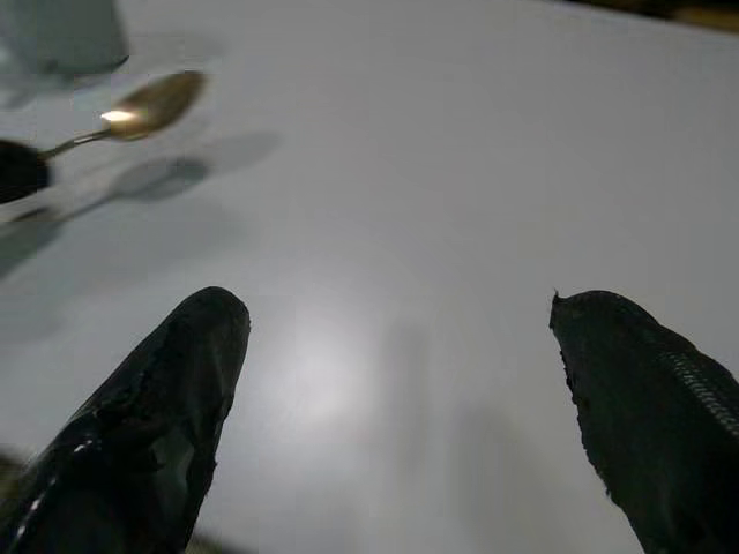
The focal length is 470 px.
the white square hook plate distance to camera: Not in view
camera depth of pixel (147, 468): 62 millimeters
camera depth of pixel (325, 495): 174 millimeters
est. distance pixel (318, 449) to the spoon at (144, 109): 205 millimeters
